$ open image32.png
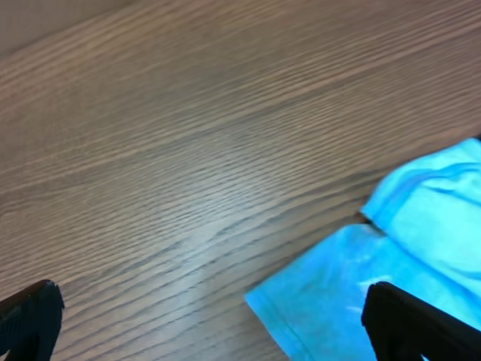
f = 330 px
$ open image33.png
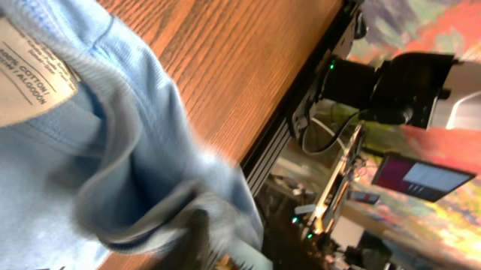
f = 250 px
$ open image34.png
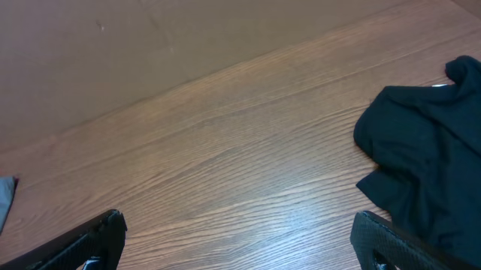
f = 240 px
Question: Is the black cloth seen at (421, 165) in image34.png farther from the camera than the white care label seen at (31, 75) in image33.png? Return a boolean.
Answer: True

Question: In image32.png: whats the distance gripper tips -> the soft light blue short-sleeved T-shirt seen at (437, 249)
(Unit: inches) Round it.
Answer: 9

